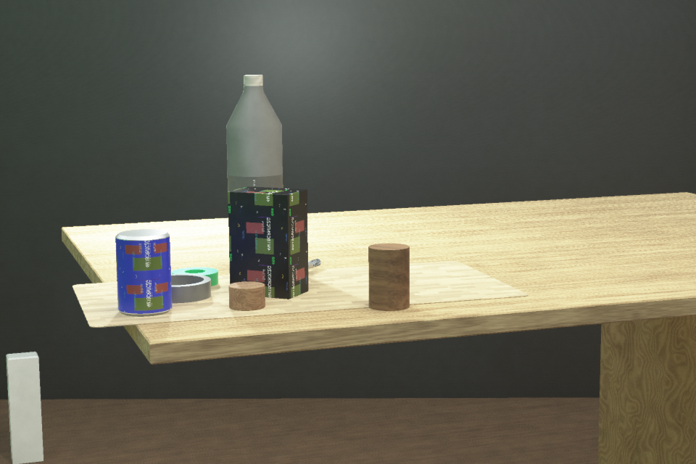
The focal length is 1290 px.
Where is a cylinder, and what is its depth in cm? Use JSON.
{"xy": [388, 276], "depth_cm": 177.0}
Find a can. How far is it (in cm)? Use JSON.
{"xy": [143, 272], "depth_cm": 174.3}
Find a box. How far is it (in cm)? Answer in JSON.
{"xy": [269, 239], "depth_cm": 185.7}
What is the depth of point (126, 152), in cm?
420.3
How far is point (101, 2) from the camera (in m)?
4.128
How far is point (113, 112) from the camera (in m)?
4.183
